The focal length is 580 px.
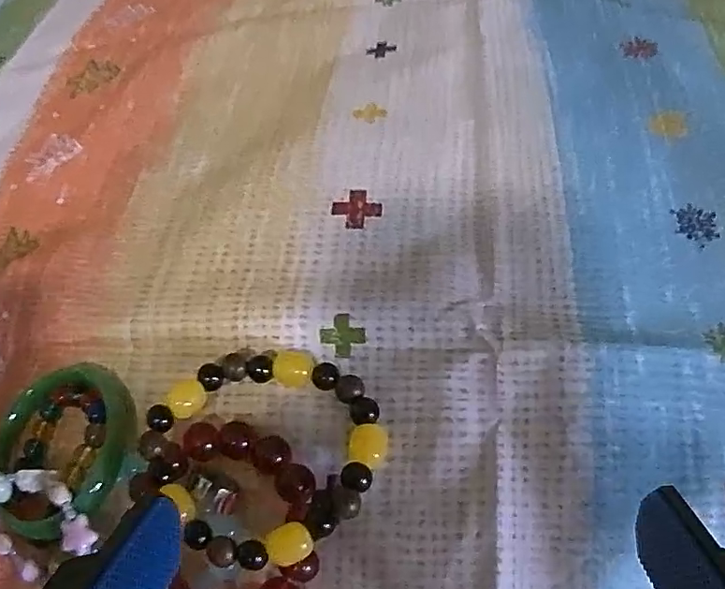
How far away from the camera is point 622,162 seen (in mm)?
232

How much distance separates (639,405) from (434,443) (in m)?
0.071

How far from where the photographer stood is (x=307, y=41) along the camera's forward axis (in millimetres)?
310

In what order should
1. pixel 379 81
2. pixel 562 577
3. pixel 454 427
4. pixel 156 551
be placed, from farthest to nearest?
pixel 379 81
pixel 454 427
pixel 562 577
pixel 156 551

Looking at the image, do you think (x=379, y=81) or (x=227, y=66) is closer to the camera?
(x=379, y=81)

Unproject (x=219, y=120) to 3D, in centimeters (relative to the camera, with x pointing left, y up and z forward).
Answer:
(7.5, 9.1, 28.4)

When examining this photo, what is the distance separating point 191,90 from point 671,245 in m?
0.259

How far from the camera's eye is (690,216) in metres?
0.213

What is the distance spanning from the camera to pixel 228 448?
0.186 metres

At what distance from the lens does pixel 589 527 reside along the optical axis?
15.8cm

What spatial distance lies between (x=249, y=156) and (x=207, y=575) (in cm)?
18.3

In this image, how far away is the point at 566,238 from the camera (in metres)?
0.214

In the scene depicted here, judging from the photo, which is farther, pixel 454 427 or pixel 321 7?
pixel 321 7

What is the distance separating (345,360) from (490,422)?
0.055 metres

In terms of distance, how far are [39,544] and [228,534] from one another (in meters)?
0.089

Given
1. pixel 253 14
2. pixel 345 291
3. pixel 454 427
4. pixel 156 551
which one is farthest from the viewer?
pixel 253 14

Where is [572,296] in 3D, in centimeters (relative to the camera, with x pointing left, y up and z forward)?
(-7.6, 0.0, 20.0)

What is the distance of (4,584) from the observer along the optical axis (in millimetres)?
179

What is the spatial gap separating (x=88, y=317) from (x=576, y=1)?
321 millimetres

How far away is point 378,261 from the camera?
0.721 feet

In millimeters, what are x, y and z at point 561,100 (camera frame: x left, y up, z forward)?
(-94, 95, 255)

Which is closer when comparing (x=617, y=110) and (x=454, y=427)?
(x=454, y=427)

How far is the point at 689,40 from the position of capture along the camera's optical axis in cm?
27.8
